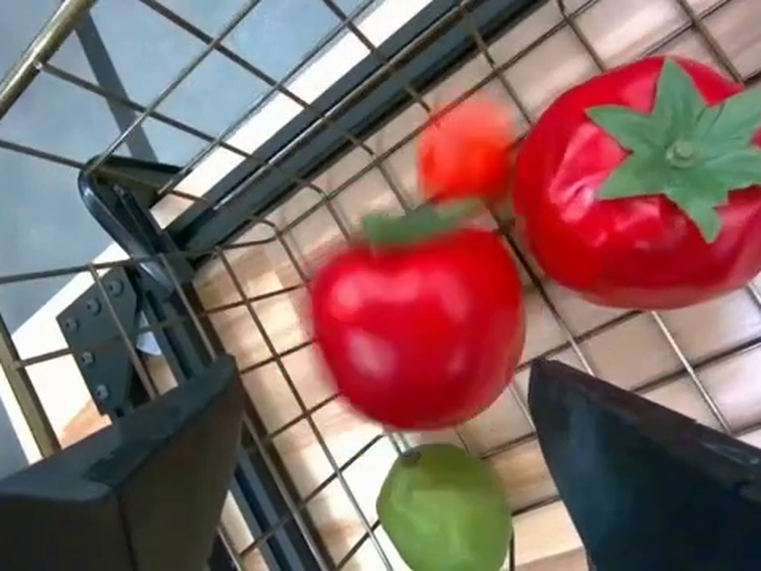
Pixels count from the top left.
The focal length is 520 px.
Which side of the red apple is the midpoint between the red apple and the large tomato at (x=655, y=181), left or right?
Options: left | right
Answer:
right
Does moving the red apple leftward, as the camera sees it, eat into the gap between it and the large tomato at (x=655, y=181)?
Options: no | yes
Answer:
no
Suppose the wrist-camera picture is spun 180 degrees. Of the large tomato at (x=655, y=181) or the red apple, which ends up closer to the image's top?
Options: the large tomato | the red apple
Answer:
the red apple
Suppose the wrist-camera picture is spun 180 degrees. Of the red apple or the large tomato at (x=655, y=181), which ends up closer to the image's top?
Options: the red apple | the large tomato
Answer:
the red apple
